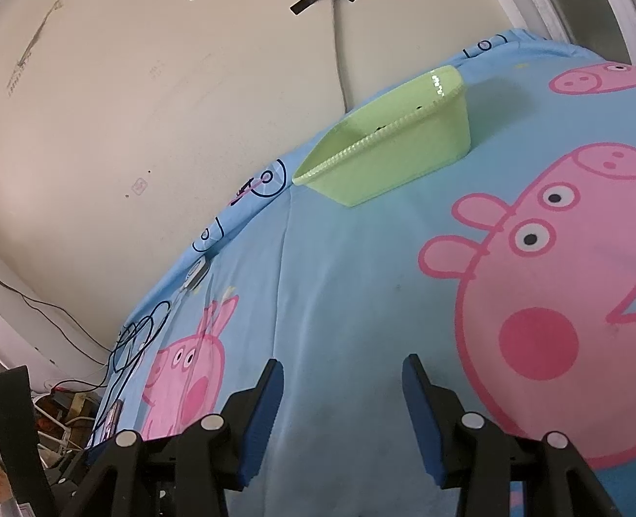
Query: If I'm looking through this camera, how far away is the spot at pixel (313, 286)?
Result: 22.3 cm
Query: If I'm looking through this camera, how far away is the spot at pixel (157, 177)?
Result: 49.4 cm
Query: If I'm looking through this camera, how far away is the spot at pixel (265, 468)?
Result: 13.3 cm
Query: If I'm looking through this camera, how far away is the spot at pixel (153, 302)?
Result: 60.7 cm
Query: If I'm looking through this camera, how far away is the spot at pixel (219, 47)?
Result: 38.1 cm
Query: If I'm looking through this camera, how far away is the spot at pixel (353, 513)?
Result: 8.8 cm
